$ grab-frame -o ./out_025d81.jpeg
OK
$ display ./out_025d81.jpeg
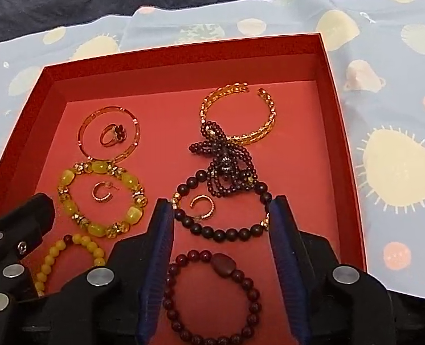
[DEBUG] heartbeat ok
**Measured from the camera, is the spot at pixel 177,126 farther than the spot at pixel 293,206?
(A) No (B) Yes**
(B) Yes

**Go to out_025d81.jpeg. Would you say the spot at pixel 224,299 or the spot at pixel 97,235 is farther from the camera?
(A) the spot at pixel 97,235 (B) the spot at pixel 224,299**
(A) the spot at pixel 97,235

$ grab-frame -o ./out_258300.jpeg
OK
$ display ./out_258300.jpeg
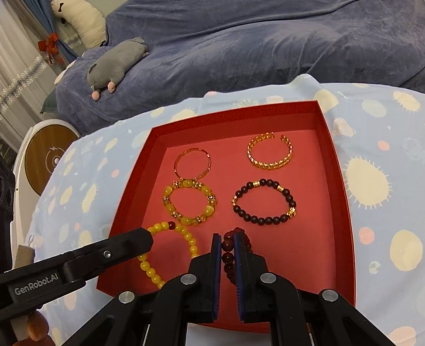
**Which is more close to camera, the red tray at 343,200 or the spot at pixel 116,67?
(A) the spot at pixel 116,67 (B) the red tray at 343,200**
(B) the red tray at 343,200

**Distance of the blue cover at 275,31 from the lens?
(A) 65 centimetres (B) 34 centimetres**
(A) 65 centimetres

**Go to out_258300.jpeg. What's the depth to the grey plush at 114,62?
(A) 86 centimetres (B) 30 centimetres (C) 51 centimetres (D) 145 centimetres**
(A) 86 centimetres

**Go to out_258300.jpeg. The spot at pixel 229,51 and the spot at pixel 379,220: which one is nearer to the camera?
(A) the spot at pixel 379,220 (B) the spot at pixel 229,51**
(A) the spot at pixel 379,220

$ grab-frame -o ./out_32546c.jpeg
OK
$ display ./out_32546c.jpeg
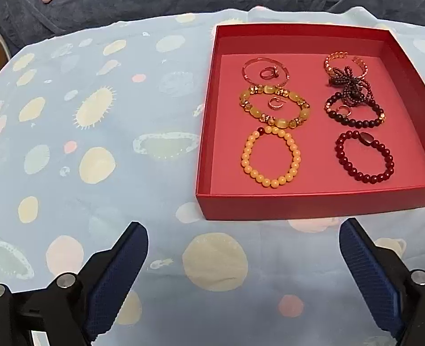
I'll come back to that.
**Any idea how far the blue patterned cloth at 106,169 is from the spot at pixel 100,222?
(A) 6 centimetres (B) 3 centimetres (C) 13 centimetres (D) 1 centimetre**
(A) 6 centimetres

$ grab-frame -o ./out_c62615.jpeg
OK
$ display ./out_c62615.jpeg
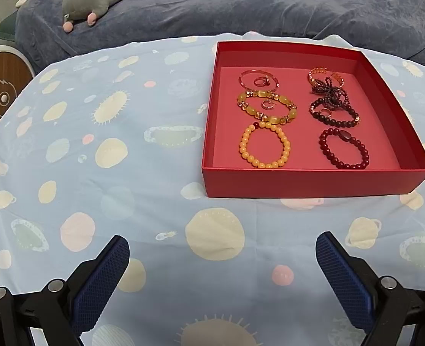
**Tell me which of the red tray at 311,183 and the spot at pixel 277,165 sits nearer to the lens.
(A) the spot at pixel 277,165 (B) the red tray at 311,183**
(B) the red tray at 311,183

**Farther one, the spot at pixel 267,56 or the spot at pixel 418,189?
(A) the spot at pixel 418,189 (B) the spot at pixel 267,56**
(B) the spot at pixel 267,56

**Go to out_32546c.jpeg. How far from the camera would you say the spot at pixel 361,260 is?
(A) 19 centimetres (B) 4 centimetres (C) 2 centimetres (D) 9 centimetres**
(D) 9 centimetres

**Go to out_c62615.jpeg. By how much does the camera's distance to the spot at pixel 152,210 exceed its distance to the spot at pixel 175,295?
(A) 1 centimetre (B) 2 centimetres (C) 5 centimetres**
(C) 5 centimetres

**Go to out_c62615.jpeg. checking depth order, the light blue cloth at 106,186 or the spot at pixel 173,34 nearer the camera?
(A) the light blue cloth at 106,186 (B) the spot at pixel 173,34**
(A) the light blue cloth at 106,186

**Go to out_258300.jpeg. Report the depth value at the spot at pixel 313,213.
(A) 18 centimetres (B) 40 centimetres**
(A) 18 centimetres

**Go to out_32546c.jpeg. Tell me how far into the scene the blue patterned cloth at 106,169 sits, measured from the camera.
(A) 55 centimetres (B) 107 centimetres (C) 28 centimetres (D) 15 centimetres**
(C) 28 centimetres

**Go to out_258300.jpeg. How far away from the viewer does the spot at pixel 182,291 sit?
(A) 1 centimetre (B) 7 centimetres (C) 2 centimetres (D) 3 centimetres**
(B) 7 centimetres

